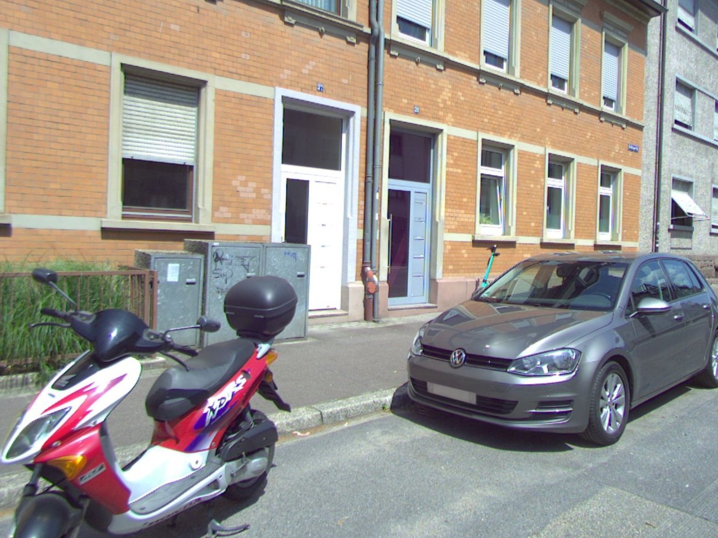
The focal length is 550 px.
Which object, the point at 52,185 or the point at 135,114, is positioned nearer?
the point at 52,185

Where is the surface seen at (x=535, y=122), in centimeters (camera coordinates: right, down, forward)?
(391, -312, 1213)

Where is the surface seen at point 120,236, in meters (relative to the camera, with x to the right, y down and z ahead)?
(-3.00, -0.39, 6.94)

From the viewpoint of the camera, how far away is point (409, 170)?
434 inches

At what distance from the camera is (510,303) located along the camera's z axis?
517 centimetres

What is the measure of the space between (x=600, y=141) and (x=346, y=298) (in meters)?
8.76

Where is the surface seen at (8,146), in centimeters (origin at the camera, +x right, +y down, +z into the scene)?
(-391, -131, 609)

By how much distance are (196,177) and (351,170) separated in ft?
8.52

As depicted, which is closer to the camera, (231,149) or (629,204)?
(231,149)

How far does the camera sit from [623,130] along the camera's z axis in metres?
14.6

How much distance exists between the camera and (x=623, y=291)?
4.79m

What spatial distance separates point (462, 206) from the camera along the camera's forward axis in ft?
35.2

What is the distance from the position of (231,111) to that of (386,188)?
3009 mm

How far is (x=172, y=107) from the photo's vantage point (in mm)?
7311

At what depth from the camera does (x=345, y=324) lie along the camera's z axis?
8758 millimetres

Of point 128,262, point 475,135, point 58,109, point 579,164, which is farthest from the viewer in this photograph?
point 579,164

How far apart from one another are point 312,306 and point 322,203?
162 centimetres

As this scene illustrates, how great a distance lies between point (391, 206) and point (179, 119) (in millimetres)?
5192

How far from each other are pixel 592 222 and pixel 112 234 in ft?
37.5

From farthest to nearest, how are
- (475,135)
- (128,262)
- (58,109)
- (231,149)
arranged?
(475,135)
(231,149)
(128,262)
(58,109)

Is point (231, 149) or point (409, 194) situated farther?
point (409, 194)

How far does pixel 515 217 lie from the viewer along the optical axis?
38.8ft

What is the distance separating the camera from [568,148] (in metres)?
13.0
